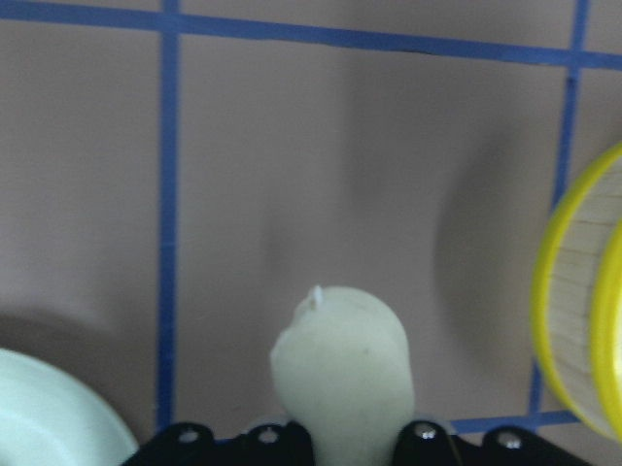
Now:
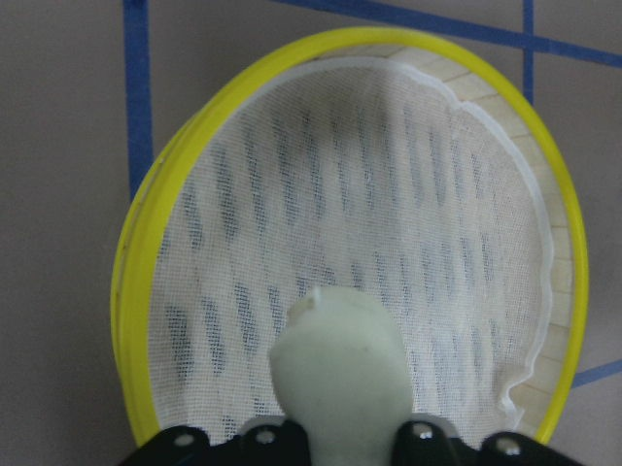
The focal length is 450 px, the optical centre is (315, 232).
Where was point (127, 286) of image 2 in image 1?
[599, 275]
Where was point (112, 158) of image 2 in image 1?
[545, 188]
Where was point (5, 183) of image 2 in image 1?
[491, 203]
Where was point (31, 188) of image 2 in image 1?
[503, 206]
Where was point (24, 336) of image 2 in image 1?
[488, 294]
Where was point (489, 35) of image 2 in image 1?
out of view
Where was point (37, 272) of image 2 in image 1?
[499, 257]
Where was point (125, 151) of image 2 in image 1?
[553, 184]
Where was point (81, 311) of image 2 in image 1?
[517, 283]
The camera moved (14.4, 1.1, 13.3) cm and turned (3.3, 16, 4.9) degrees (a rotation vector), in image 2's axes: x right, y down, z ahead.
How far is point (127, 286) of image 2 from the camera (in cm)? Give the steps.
In image 1: (599, 275)
Lens distortion: small
Corrected for the turn = (599, 275) rotated by (-3.3, -16, -4.9) degrees = (451, 278)
Parallax in x = 451 − 127 = 324 px
Pixels from centre = 451 − 315 = 136 px
Depth = (focal length × move right − pixels from centre × move ahead) / parallax = (450 × 14.4 − 136 × 13.3) / 324 = (6480 − 1808.8) / 324 = 4671.2 / 324 = 14.4 cm
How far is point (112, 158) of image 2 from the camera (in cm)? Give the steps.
In image 1: (545, 188)
Lens distortion: small
Corrected for the turn = (545, 188) rotated by (-3.3, -16, -4.9) degrees = (400, 204)
Parallax in x = 400 − 112 = 288 px
Pixels from centre = 400 − 315 = 85 px
Depth = (focal length × move right − pixels from centre × move ahead) / parallax = (450 × 14.4 − 85 × 13.3) / 288 = (6480 − 1130.5) / 288 = 5349.5 / 288 = 18.6 cm
